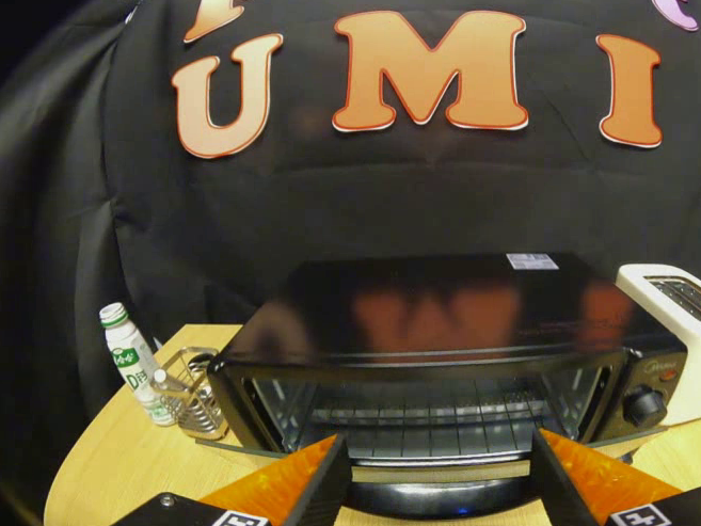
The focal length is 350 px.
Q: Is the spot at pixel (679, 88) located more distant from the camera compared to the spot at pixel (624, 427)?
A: yes
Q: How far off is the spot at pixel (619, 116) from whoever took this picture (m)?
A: 0.46
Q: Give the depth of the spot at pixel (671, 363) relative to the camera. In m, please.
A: 0.14
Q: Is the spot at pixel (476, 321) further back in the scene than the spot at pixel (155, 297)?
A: no
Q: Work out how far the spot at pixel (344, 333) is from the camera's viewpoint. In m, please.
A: 0.22
